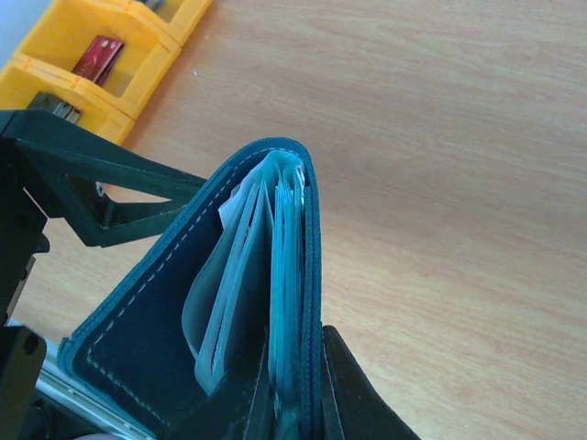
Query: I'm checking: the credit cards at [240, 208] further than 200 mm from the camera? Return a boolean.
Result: False
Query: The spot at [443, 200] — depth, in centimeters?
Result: About 39.2 cm
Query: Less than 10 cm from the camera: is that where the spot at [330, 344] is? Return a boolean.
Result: True
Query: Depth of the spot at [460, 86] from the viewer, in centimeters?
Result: About 42.6 cm
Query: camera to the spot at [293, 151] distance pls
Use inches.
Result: About 3.9 in
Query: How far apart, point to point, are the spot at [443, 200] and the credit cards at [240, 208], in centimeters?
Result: About 34.5 cm
